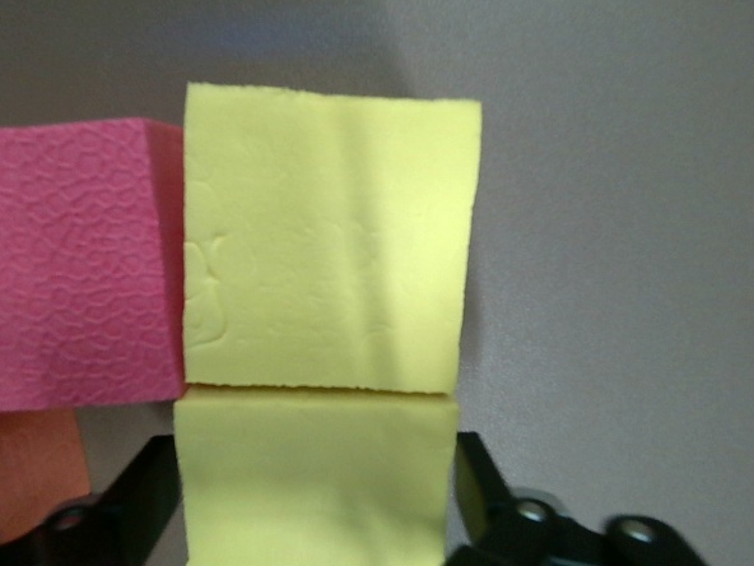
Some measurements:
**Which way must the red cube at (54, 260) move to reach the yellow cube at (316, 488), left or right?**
Right.

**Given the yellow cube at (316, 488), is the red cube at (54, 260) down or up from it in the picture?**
Up.

